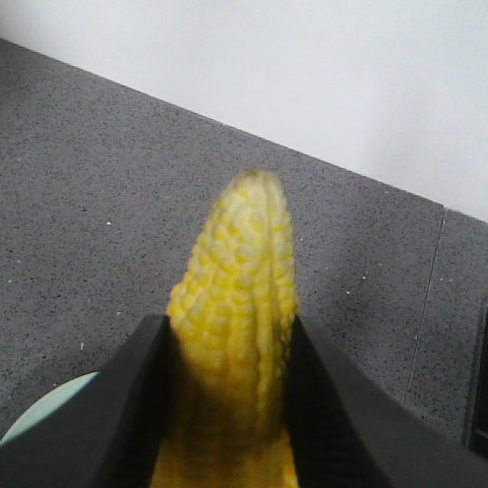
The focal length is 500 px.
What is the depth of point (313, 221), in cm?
53.8
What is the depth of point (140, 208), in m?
0.530
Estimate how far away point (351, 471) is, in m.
0.061
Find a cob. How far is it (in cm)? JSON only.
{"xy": [233, 307], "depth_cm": 10.2}
